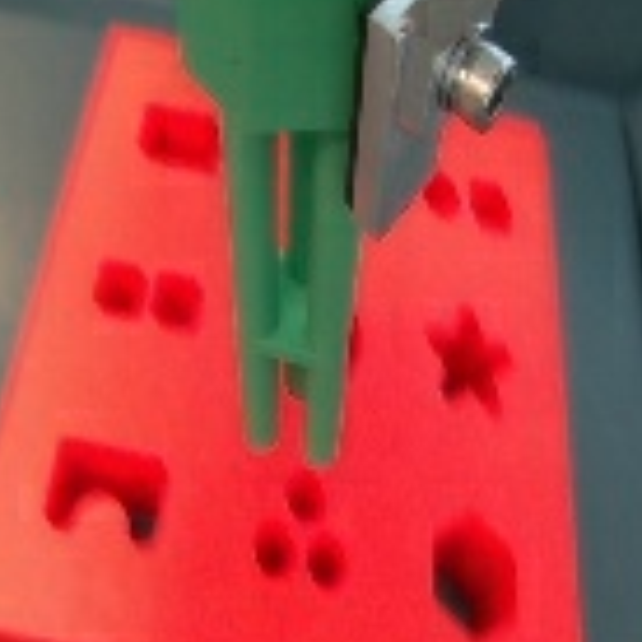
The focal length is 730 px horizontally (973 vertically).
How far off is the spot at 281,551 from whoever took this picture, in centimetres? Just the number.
28.5
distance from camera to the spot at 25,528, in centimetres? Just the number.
26.2
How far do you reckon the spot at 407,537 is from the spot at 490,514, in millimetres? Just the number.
36
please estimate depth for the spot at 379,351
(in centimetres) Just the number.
31.6
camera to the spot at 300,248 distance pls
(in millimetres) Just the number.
187
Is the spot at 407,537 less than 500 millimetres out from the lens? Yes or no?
yes
